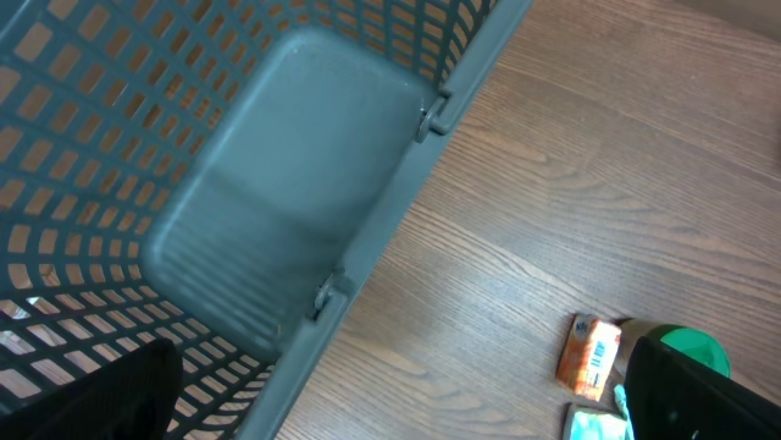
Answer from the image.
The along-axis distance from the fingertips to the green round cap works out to 19.7 cm.
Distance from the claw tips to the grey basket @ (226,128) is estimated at 44.0 cm.
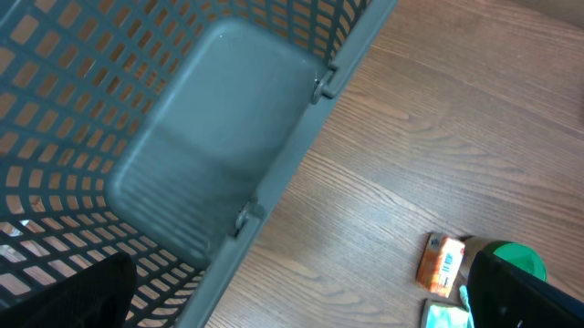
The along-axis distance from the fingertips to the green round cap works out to 19.7 cm.
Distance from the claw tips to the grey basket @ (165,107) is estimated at 43.7 cm.
